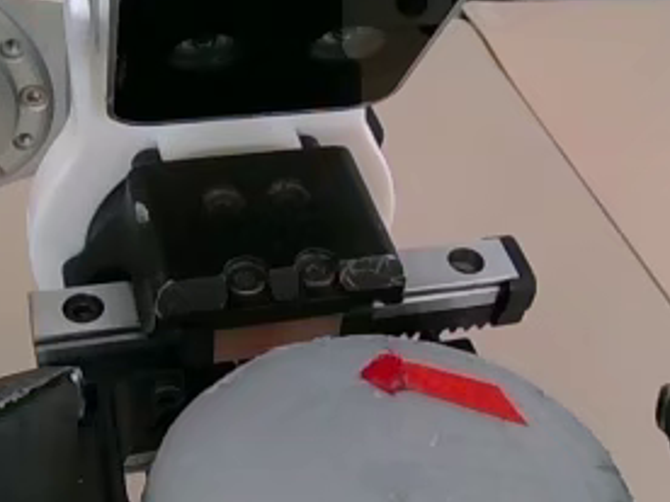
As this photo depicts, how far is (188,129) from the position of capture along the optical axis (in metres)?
0.14

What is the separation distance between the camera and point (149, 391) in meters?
0.13

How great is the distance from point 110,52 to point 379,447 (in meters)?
0.05

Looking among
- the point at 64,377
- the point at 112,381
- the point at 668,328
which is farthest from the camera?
the point at 668,328

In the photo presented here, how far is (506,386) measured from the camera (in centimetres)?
10.0

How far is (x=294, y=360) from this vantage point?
102 mm

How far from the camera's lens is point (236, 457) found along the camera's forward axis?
3.55 inches

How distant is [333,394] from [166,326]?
3.4cm

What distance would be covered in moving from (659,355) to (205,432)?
354 millimetres

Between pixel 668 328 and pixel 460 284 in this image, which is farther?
pixel 668 328

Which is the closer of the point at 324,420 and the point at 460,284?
the point at 324,420

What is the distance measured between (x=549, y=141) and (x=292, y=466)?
475 millimetres

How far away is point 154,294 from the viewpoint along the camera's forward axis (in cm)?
12.5

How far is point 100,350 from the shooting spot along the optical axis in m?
0.13

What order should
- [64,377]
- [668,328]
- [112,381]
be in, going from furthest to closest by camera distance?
[668,328], [112,381], [64,377]

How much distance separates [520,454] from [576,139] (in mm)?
474

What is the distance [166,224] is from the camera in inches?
5.21

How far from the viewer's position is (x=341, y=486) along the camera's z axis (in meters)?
0.09

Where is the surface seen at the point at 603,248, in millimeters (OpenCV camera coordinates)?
(130, -1, 470)

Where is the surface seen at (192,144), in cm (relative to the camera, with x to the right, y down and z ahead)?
(-2.1, -1.6, 14.4)

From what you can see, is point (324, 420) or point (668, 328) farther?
point (668, 328)

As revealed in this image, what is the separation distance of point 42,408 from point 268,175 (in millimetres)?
63

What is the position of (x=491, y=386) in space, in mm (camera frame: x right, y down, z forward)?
(16, 14, 100)
